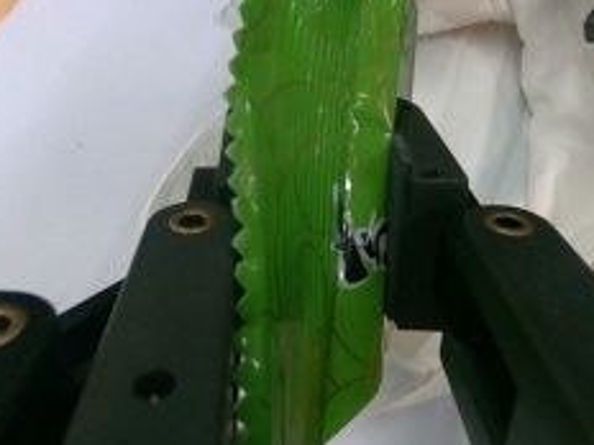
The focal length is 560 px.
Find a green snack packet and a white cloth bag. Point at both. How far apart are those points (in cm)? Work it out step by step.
Green snack packet: pixel (321, 78), depth: about 8.8 cm
White cloth bag: pixel (559, 88), depth: about 36.4 cm
Gap across the image: about 17.9 cm
Depth gap = 36.4 - 8.8 = 27.6 cm
Total distance = sqrt(gap across the image^2 + depth gap^2) = sqrt(17.9^2 + 27.6^2) = 32.9 cm
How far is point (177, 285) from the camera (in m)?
0.066
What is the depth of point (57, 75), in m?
0.430
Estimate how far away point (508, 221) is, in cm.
8.0
